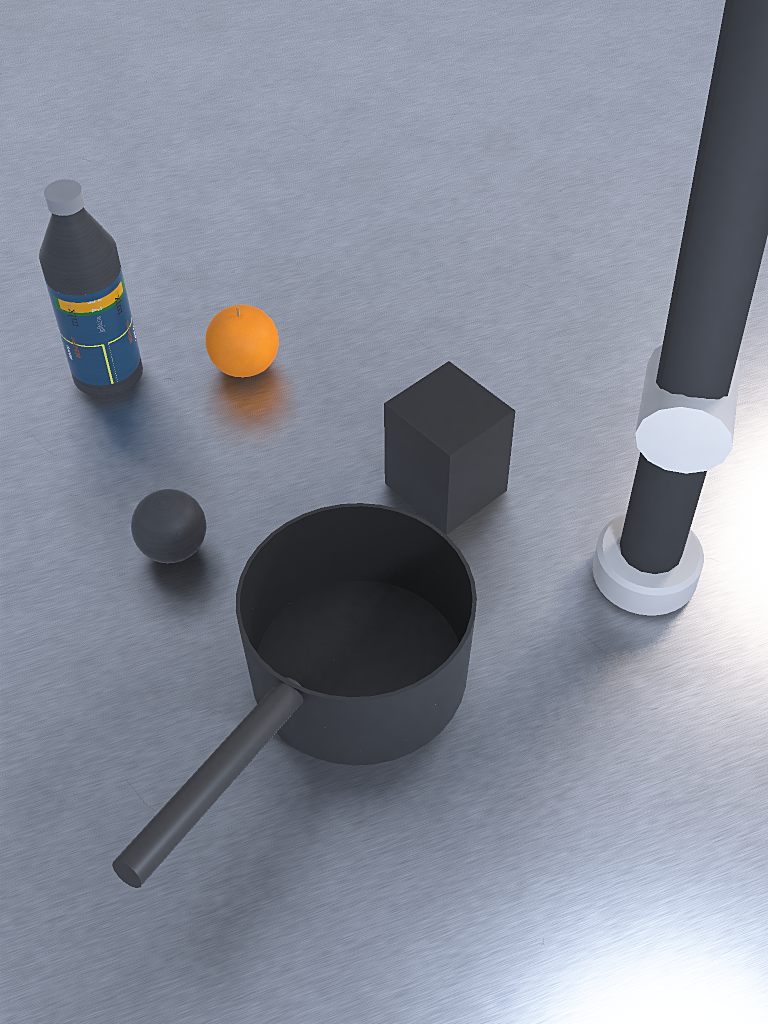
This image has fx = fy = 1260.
the ball near (168,526) camera distance:
98.2cm.
measured depth of the box near (447,446):
96.9cm.
closer one (the spot at (478,564), the spot at (710,871)):
The spot at (710,871).
lens-to-spot at (417,383) distance:
101.2cm.
the bottle near (88,295) z distance from camera:
105.2cm.
range to the pot near (336,637):
97.4cm.
